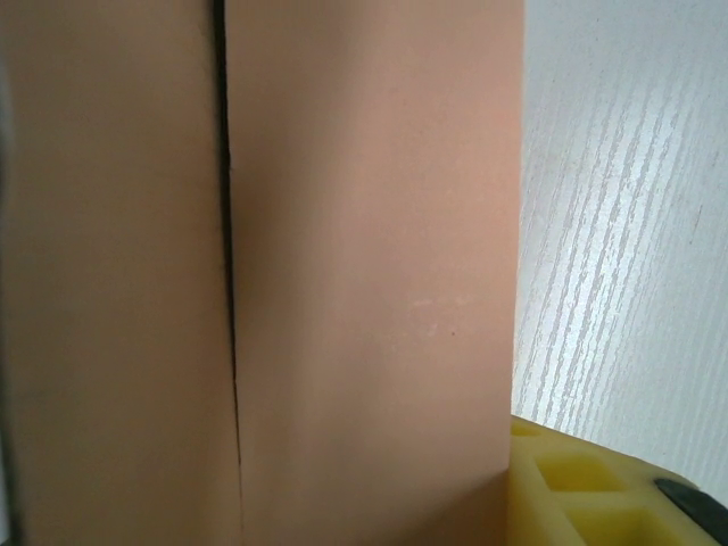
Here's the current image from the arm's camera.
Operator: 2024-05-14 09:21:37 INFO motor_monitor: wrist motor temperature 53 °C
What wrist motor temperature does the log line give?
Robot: The log gives a wrist motor temperature of 53 °C.
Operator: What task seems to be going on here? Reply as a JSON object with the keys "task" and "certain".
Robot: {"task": "handling or moving close to a flat-sided, cardboard-like object", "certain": false}
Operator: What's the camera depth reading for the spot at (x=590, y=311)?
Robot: 16.2 cm.
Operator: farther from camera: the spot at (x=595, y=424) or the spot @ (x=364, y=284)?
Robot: The spot at (x=595, y=424).
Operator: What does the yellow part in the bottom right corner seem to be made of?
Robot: It seems to be made of plastic.
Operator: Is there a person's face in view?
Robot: No, there isn't.
